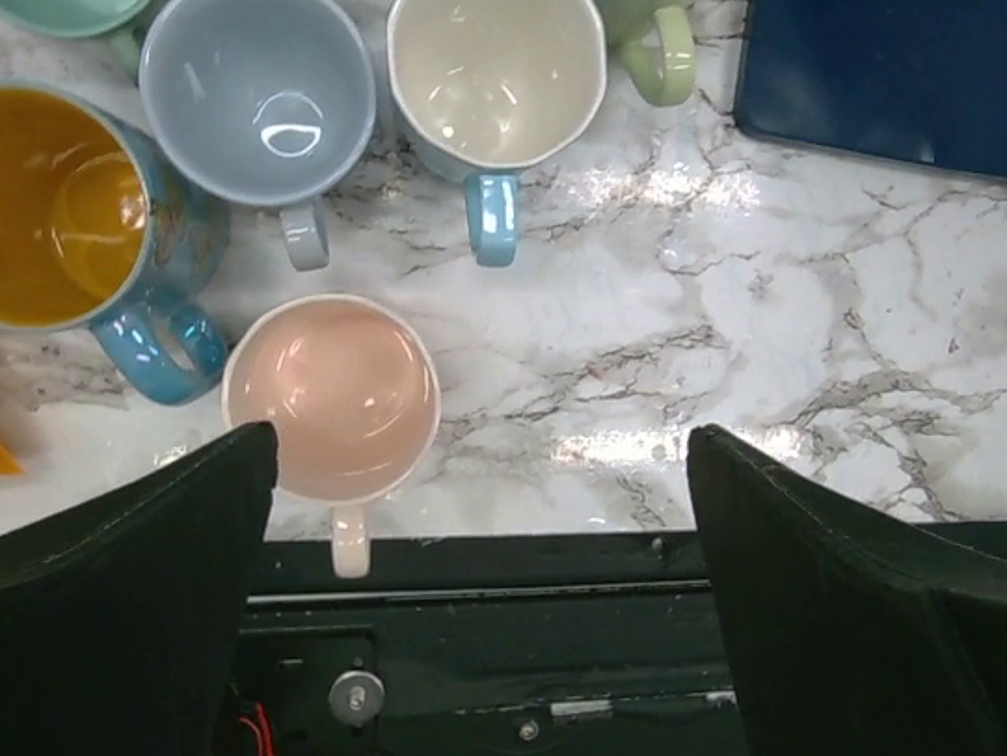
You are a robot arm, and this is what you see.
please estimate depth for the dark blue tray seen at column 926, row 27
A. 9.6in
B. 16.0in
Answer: B
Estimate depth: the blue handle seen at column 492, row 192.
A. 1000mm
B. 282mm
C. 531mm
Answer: B
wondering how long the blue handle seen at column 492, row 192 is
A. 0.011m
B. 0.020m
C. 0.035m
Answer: C
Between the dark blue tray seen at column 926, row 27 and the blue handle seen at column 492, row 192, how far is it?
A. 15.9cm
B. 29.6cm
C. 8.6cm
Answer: B
